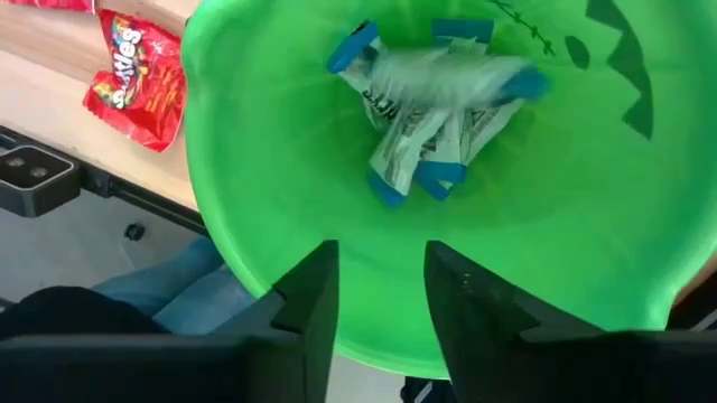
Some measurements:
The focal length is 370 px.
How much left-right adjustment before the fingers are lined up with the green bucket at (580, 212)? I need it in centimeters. 8.4 cm right
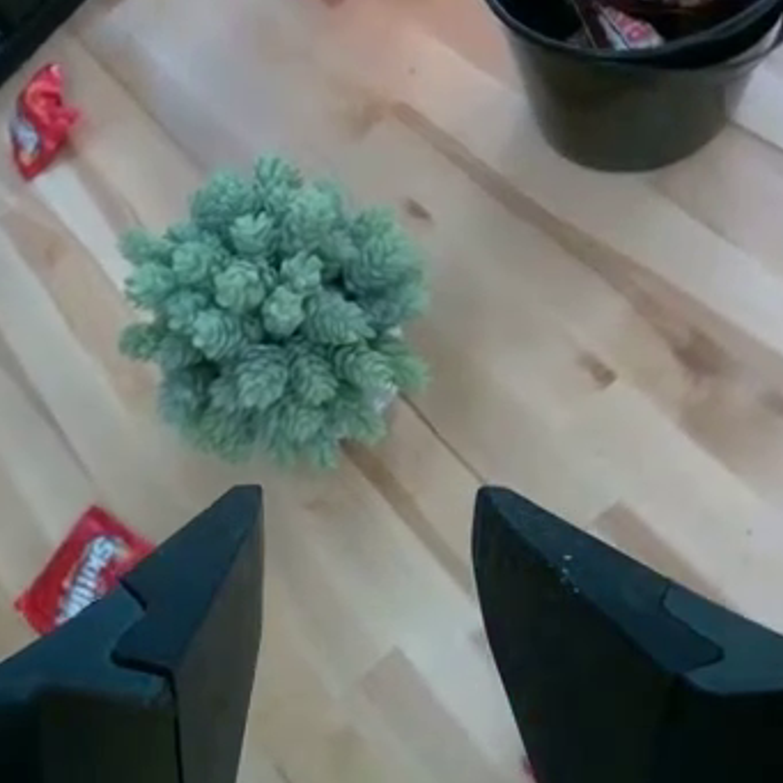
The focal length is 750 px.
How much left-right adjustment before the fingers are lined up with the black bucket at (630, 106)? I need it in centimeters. 13.1 cm right
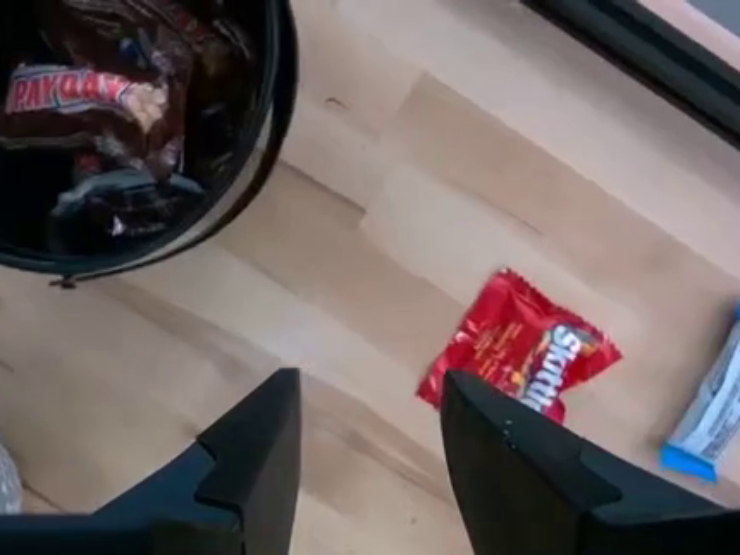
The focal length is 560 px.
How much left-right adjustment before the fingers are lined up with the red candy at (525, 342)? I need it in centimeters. 8.7 cm right
